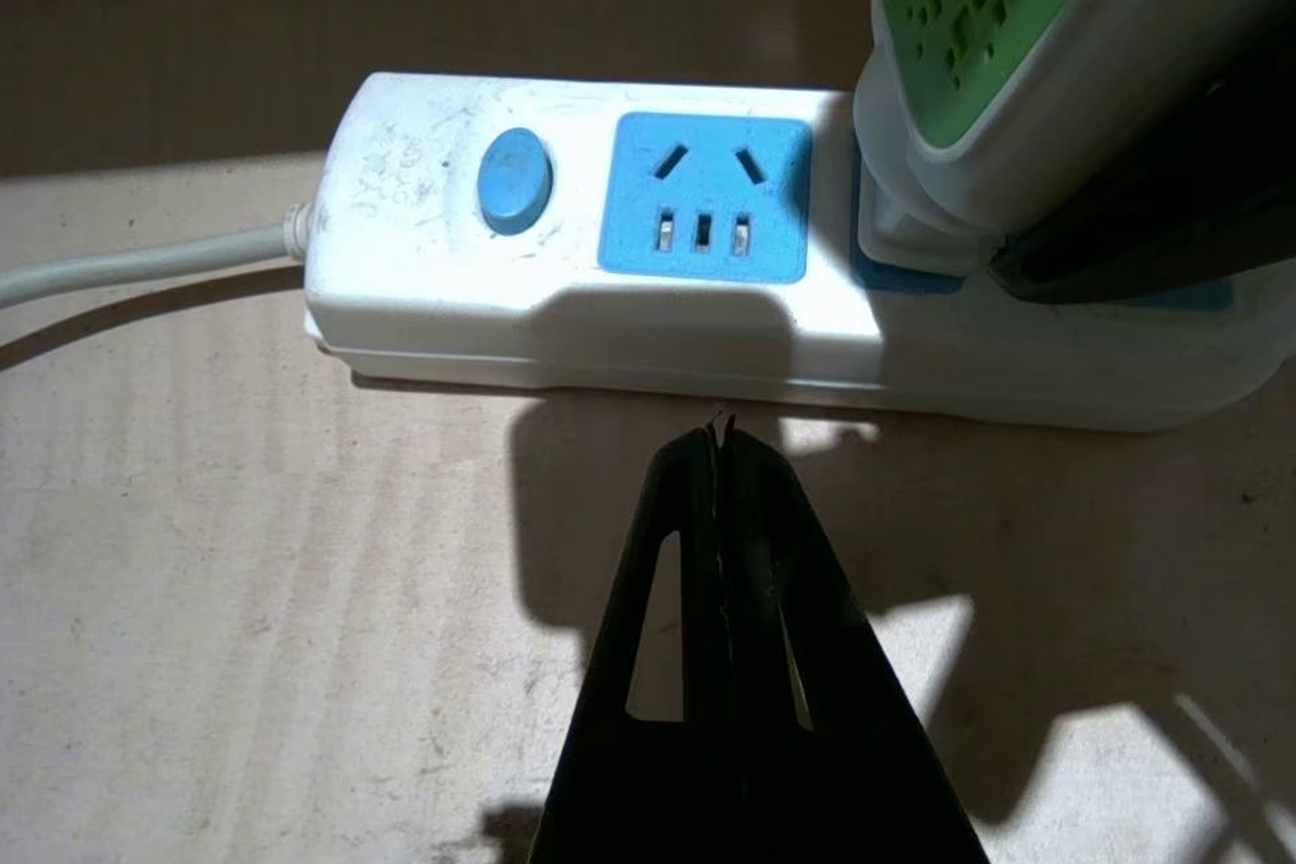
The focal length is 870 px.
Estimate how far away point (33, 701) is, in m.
0.15
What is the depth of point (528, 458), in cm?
16.1
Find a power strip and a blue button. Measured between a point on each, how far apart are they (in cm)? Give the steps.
Power strip: at (586, 320), depth ~ 14.1 cm
Blue button: at (515, 181), depth ~ 14.0 cm
Difference across the image ~ 2.5 cm
Depth difference = 14.1 - 14.0 = 0.1 cm
Distance = sqrt(difference across the image**2 + depth difference**2) = sqrt(2.5**2 + 0.1**2) = 2.5 cm
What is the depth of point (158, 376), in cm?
17.3
